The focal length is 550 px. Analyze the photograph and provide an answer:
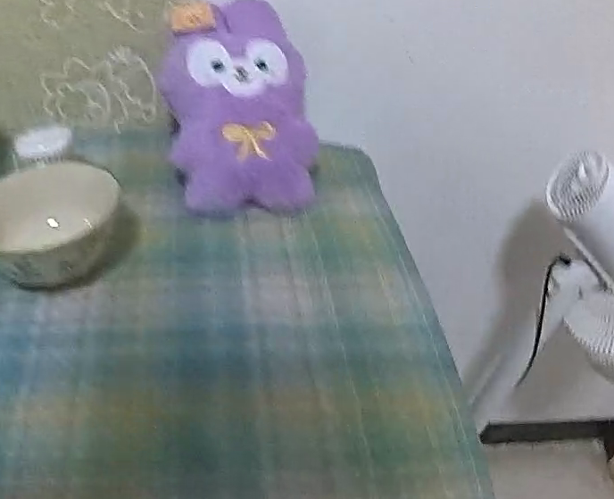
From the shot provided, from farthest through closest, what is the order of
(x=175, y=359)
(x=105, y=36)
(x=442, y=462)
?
1. (x=105, y=36)
2. (x=175, y=359)
3. (x=442, y=462)

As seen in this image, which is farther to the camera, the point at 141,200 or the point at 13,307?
the point at 141,200

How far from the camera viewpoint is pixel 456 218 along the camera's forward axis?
765 millimetres

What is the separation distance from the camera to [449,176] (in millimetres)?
720

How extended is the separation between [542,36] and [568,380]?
0.765m

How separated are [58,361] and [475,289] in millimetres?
673

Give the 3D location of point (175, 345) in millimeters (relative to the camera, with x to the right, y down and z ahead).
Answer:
(-94, 68, 383)

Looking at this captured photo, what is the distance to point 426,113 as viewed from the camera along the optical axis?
657mm

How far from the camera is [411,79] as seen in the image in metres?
0.627

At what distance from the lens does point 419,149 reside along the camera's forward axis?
0.689 metres

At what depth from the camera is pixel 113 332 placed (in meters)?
0.385

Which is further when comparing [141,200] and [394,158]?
[394,158]

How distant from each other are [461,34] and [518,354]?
0.412 m

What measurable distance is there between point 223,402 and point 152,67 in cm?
39.0

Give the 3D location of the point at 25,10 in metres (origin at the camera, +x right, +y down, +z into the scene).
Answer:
(-0.266, -0.273, 0.492)

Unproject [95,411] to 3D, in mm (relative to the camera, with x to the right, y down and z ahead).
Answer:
(-138, 104, 329)

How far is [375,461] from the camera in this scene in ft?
1.085

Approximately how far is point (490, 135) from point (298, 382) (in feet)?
1.544

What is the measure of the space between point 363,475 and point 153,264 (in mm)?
245

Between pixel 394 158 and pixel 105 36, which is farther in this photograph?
pixel 394 158

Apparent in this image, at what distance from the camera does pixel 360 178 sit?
1.965ft

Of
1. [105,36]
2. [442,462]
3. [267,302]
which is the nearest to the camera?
[442,462]

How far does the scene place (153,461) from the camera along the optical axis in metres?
0.306
